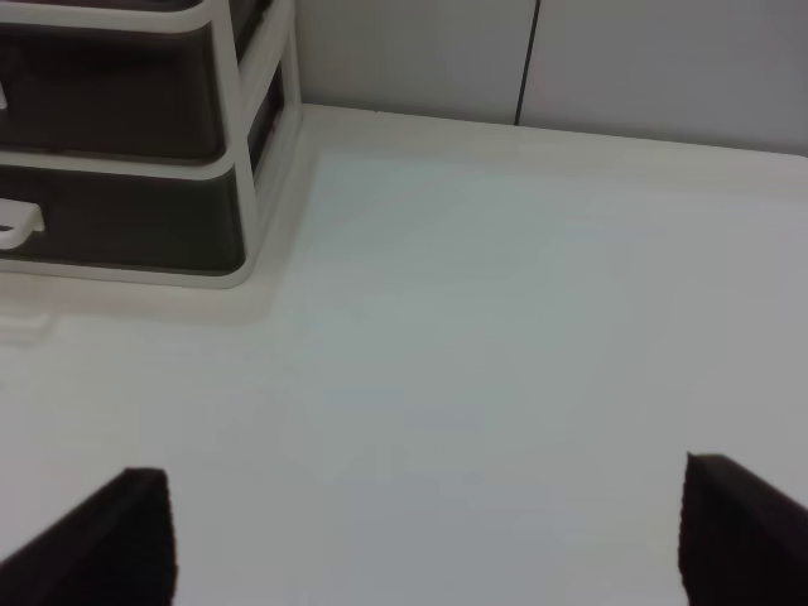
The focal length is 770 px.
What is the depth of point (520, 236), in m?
0.549
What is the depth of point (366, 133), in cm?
61.5
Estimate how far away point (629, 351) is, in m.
0.487
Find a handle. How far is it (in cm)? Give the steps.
Location: (18, 215)
Edges: (22, 202), (22, 244)
Apparent span = 244 - 202 = 42 px
Physical span: about 2.4 cm
Distance = focal length * physical span / apparent span = 770 * 2.4 / 42 = 44.0 cm
